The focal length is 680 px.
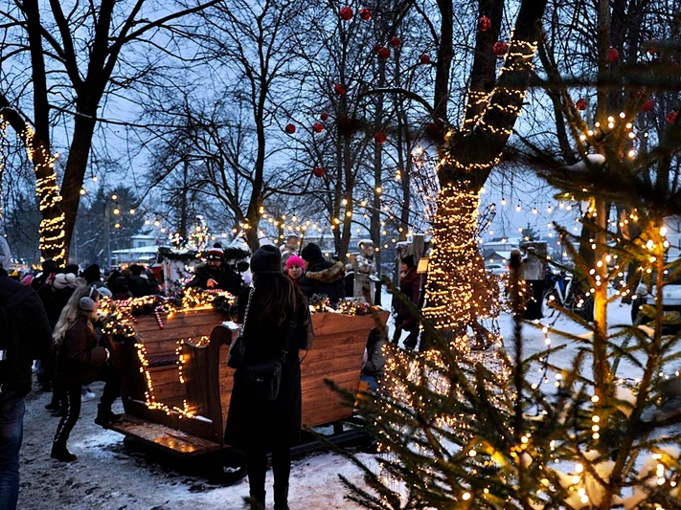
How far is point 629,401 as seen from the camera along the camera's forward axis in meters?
2.25

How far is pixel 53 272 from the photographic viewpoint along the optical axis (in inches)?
446

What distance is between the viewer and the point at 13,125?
13.8m

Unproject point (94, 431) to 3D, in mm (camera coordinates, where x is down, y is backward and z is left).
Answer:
(2214, -8694, 3076)

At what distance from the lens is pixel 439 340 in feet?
5.89

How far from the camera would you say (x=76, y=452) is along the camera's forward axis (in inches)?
305

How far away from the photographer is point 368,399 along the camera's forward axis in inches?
89.6

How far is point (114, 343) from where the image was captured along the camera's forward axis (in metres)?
8.03

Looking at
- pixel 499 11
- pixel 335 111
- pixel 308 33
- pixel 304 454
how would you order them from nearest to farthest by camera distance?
pixel 304 454 → pixel 499 11 → pixel 335 111 → pixel 308 33

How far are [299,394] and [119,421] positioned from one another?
3205 millimetres

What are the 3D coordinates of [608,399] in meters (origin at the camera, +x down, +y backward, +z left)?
(0.50, -2.26, -0.92)

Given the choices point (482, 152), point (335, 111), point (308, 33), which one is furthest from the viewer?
point (308, 33)

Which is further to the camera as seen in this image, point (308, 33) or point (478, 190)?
point (308, 33)

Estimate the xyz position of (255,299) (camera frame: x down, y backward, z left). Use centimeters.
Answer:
(35, -536, 66)

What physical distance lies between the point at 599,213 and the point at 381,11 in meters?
7.85

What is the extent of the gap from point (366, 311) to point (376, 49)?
348 cm

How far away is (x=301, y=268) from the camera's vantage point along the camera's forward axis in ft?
29.7

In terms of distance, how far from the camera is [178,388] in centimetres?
765

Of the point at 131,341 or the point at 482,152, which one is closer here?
the point at 482,152

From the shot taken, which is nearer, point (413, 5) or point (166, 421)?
point (166, 421)

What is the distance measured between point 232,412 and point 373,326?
2634mm

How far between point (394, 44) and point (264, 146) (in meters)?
15.8

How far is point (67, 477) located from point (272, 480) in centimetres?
209
